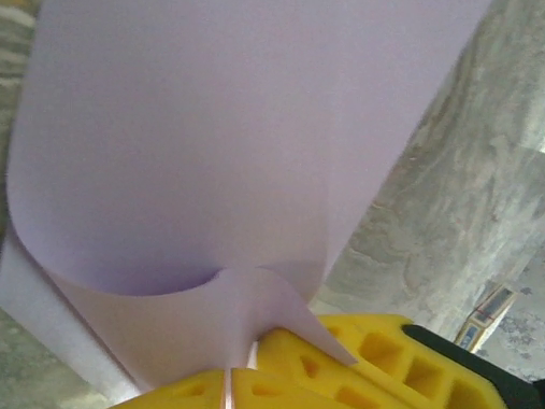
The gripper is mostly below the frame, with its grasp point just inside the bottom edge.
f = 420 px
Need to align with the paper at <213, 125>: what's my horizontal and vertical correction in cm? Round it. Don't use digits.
Left by zero centimetres, up by six centimetres.
